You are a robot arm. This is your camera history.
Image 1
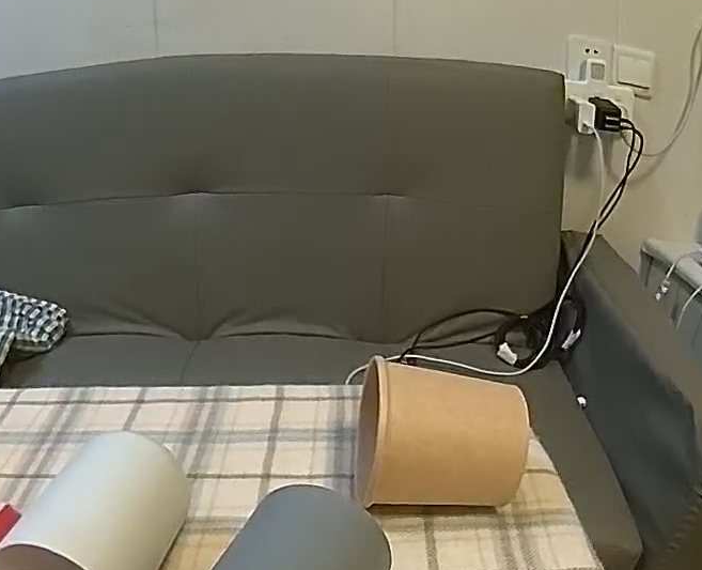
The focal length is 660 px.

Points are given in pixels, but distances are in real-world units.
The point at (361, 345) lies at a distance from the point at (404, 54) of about 499mm.
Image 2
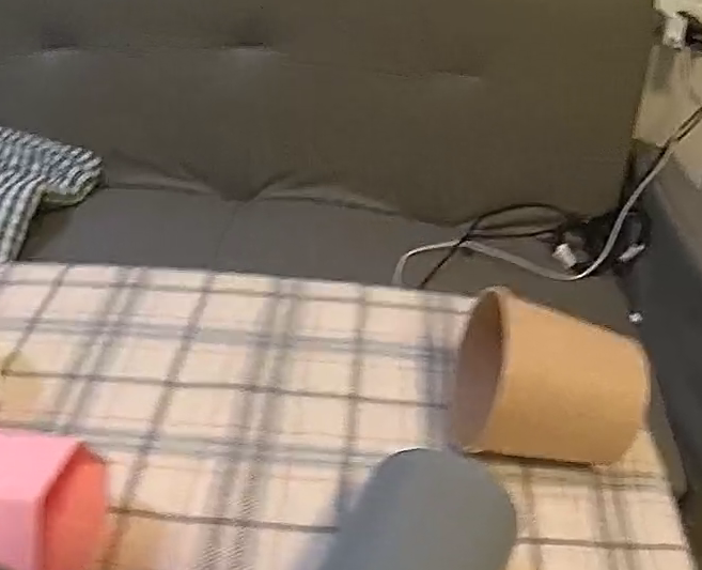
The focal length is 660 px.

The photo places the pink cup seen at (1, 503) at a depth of 217mm.
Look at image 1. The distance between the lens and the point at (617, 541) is 667mm.
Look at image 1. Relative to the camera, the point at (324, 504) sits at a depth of 276mm.
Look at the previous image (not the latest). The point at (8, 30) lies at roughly 1022mm from the camera.
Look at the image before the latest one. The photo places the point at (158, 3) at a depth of 1030mm.
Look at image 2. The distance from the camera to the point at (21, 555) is 215mm.
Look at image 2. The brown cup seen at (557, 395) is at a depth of 311mm.
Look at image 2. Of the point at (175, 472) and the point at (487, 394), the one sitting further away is the point at (487, 394).
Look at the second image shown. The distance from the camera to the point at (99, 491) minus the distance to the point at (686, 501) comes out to -404mm.
